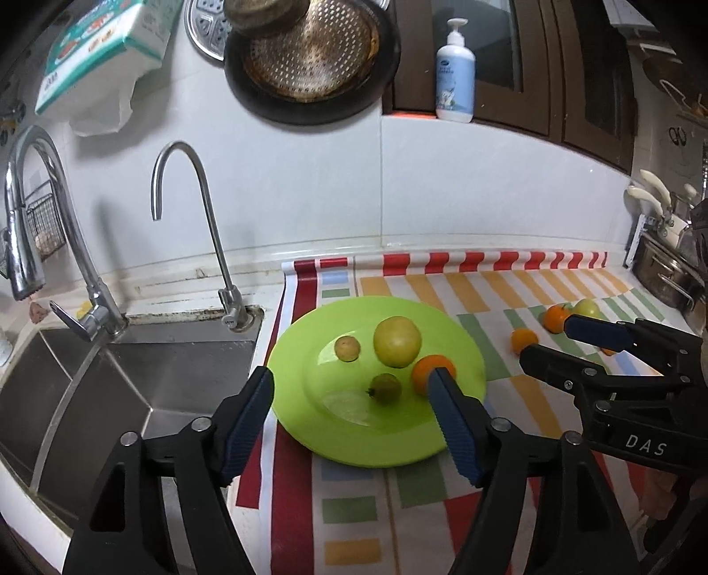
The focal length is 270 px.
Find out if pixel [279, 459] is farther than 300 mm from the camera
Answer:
nope
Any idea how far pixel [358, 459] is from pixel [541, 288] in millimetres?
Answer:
It comes to 411 mm.
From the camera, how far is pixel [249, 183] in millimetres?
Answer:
Roughly 349 mm from the viewpoint.
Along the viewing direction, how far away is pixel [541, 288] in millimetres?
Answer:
About 388 mm.
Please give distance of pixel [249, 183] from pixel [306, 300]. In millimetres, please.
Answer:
About 192 mm, straight-line.
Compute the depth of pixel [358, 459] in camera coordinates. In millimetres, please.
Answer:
It's 181 mm away.
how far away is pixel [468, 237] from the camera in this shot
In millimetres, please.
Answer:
Approximately 424 mm.
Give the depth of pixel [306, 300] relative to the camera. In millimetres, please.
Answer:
Roughly 388 mm.
